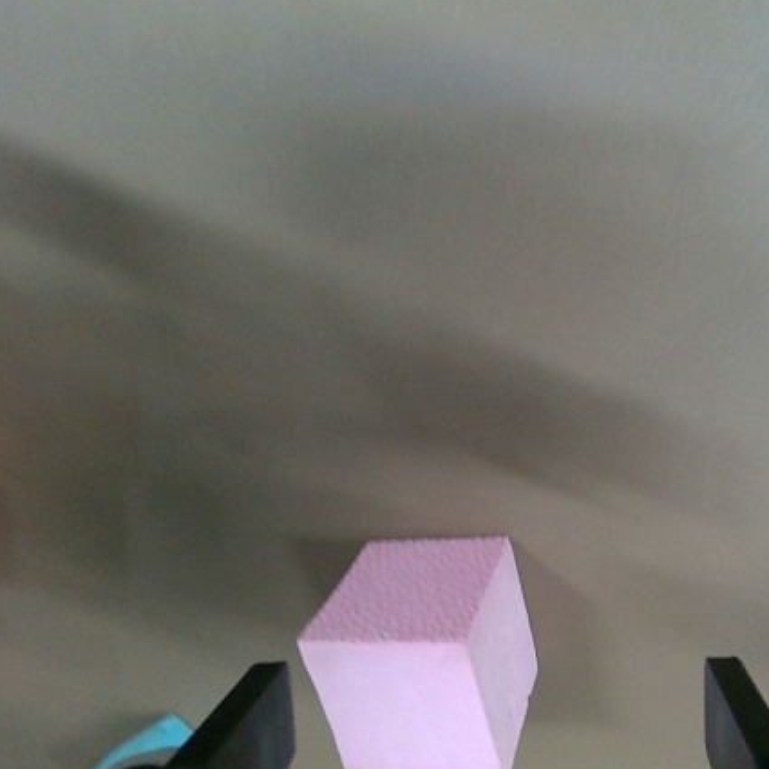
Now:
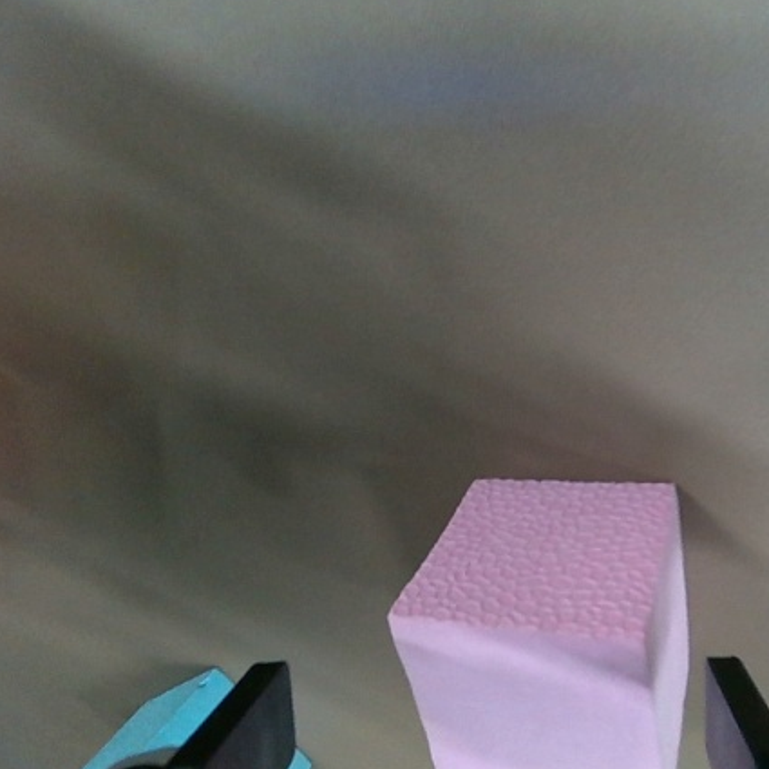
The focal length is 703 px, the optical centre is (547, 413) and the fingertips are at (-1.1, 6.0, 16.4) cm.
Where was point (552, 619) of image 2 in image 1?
[408, 634]
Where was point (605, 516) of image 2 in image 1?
[455, 562]
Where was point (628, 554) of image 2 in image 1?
[466, 587]
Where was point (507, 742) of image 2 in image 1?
[388, 729]
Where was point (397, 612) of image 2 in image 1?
[303, 638]
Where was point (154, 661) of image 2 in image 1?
[116, 713]
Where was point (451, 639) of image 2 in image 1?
[341, 655]
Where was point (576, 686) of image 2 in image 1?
[428, 681]
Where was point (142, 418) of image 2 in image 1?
[110, 507]
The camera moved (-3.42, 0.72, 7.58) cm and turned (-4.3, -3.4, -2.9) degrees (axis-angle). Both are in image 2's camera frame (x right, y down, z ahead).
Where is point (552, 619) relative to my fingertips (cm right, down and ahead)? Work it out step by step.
Same point in image 1: (408, 634)
Lens distortion: small
With the camera's turn undone = (408, 634) rotated by (4.3, 3.4, 2.9) degrees = (444, 569)
Disparity in x = 444 - 552 = -108 px
Pixels from centre = 444 - 547 = -103 px
Depth = (focal length × move right - pixels from centre × move ahead) / disparity = (703 × (-3.42) - (-103) × 7.58) / (-108) = (-2404.26 - (-780.74)) / (-108) = -1623.52 / (-108) = 15.0 cm
Right of the camera = (x - centre x) × depth / focal length = (552 - 547) × 15.0 / 703 = 0.1 cm
Down from the camera = (y - centre y) × depth / focal length = (619 - 413) × 15.0 / 703 = 4.4 cm
Offset = (right, down, depth) - fingertips = (0.1, 4.4, 15.0) - (-1.1, 6.0, 16.4) = (1.2, -1.6, -1.4) cm
Is that point where the fingertips would close? maybe
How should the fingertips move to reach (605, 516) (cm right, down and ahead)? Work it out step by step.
Same point in image 1: (455, 562)
Lens distortion: small
With the camera's turn undone = (455, 562) rotated by (4.3, 3.4, 2.9) degrees = (492, 503)
Disparity in x = 492 - 605 = -113 px
Pixels from centre = 492 - 547 = -55 px
Depth = (focal length × move right - pixels from centre × move ahead) / disparity = (703 × (-3.42) - (-55) × 7.58) / (-113) = (-2404.26 - (-416.9)) / (-113) = -1987.36 / (-113) = 17.6 cm
Right of the camera = (x - centre x) × depth / focal length = (605 - 547) × 17.6 / 703 = 1.5 cm
Down from the camera = (y - centre y) × depth / focal length = (516 - 413) × 17.6 / 703 = 2.6 cm
Offset = (right, down, depth) - fingertips = (1.5, 2.6, 17.6) - (-1.1, 6.0, 16.4) = (2.6, -3.4, 1.2) cm
Is that point where the fingertips would close? no
